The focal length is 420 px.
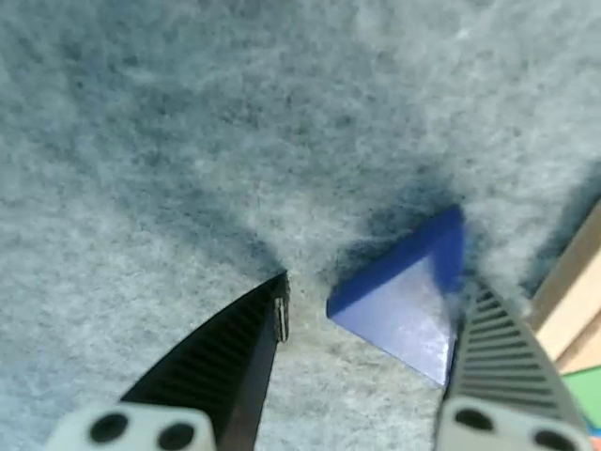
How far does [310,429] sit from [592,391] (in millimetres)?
104

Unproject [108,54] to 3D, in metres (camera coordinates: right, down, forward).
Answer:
(-0.037, -0.034, 0.083)

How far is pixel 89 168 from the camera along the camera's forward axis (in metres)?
0.102

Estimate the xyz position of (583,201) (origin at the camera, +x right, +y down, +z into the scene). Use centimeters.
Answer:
(6.1, -0.6, 9.2)

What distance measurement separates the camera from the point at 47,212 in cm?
11.3

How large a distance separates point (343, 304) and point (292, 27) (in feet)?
0.220

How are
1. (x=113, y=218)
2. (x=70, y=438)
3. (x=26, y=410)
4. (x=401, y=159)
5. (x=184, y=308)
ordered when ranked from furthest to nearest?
(x=26, y=410), (x=184, y=308), (x=113, y=218), (x=401, y=159), (x=70, y=438)

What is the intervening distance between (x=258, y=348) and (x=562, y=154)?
78mm

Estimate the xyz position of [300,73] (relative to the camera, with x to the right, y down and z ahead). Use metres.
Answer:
(0.000, -0.029, 0.081)

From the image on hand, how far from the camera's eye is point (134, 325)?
143 mm

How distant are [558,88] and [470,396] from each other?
0.059 m

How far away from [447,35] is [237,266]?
7.6 centimetres

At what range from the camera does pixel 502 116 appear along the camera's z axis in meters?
0.082

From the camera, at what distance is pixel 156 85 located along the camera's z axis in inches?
3.38

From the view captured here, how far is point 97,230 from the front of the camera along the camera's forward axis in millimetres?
115

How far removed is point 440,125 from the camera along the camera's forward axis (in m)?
0.084

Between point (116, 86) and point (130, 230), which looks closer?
point (116, 86)

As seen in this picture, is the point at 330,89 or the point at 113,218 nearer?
the point at 330,89

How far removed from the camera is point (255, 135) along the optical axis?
91 mm

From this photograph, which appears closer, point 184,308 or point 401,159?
point 401,159

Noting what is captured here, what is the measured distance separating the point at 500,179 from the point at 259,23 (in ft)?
0.190

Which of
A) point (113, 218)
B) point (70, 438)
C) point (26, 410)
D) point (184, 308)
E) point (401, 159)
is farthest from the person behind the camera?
point (26, 410)

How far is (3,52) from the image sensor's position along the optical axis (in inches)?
3.35
